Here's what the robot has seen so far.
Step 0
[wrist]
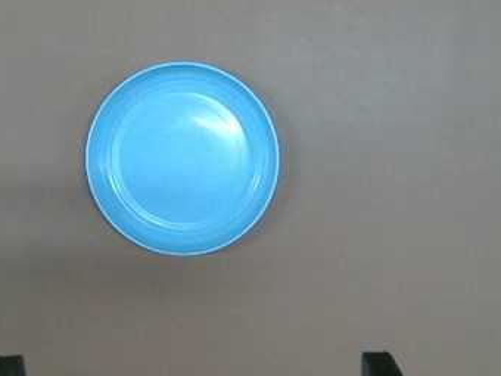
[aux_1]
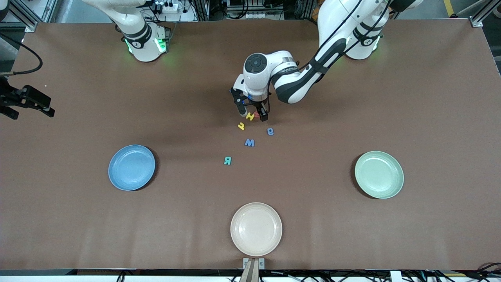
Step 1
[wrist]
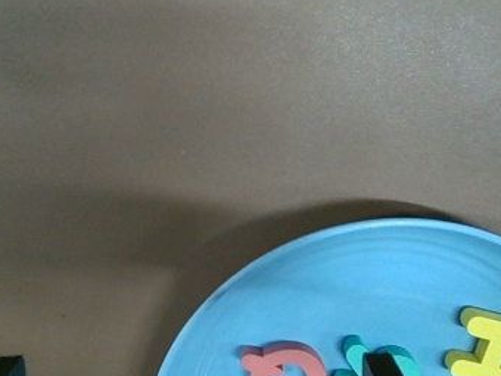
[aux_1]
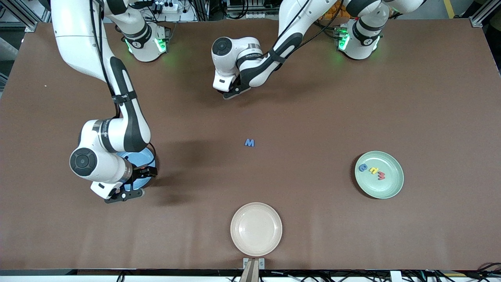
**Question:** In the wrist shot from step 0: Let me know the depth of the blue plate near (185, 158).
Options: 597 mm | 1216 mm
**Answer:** 597 mm

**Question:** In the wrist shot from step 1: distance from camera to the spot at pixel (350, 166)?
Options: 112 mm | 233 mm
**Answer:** 233 mm

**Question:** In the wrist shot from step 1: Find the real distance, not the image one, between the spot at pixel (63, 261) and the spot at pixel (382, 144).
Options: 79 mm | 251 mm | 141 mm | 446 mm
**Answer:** 141 mm

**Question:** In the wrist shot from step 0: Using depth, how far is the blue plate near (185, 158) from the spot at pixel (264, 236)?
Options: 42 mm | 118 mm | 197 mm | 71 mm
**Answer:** 118 mm

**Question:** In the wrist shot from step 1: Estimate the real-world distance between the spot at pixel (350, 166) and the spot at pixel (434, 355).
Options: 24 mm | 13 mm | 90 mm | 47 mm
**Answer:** 90 mm

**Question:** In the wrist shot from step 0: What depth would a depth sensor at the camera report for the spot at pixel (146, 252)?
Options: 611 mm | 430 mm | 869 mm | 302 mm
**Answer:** 611 mm

